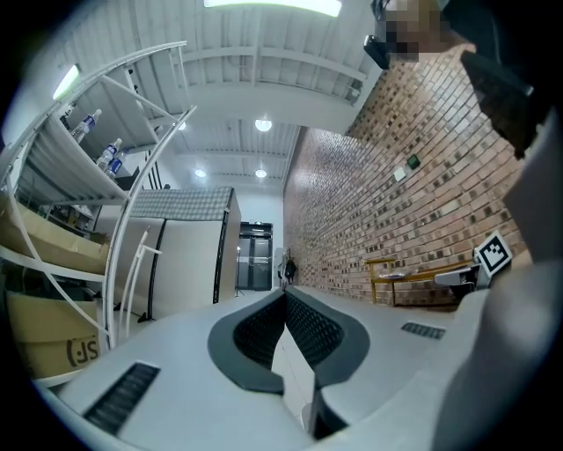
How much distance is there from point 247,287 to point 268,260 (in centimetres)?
154.2

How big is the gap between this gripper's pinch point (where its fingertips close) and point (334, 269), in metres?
1.91

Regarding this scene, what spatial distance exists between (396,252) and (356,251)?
1.672 ft

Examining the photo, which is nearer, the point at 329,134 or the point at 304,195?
the point at 329,134

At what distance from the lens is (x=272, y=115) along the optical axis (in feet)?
4.71

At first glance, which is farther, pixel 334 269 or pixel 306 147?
pixel 306 147

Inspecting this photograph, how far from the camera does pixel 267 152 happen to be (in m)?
5.73

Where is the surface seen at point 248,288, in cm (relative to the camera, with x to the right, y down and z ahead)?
(-150.2, 289.9, 534.4)

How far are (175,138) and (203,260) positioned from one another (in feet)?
20.43

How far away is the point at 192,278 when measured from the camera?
1.21 metres

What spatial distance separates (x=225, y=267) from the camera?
1.48 m

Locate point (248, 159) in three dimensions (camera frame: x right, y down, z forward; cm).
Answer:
(-165.2, -300.9, 592.1)

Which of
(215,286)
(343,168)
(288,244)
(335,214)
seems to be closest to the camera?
(215,286)

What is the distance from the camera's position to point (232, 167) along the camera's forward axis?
6.36m

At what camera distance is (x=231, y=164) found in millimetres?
6099

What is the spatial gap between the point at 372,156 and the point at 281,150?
5.28m

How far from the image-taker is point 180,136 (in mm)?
4200

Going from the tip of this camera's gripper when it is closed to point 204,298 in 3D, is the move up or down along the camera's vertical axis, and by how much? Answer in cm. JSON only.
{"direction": "down", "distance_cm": 73.7}

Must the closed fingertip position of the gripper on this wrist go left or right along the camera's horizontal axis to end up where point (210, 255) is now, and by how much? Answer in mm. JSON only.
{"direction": "left", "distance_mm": 799}

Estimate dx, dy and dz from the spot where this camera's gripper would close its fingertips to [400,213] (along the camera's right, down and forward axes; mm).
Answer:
(921, -122, 730)

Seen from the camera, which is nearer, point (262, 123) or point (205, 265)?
point (205, 265)

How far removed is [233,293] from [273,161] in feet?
19.40

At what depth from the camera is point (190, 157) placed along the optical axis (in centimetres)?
521.9

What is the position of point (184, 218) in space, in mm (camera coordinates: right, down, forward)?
(-1253, -55, 1458)

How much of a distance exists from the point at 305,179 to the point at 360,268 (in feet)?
8.96

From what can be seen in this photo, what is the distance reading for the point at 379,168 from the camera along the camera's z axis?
3.449ft

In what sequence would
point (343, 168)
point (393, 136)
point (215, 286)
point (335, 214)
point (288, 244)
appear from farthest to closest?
point (288, 244), point (335, 214), point (343, 168), point (215, 286), point (393, 136)
